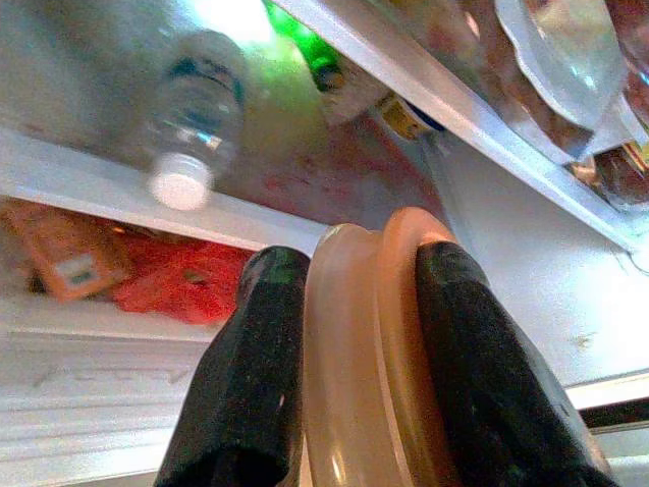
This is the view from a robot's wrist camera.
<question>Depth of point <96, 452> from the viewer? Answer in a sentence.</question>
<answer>Its depth is about 58 cm.</answer>
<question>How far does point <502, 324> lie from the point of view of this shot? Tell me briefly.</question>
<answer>Roughly 7 cm.</answer>
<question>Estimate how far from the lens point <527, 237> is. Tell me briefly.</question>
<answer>45 cm, roughly.</answer>
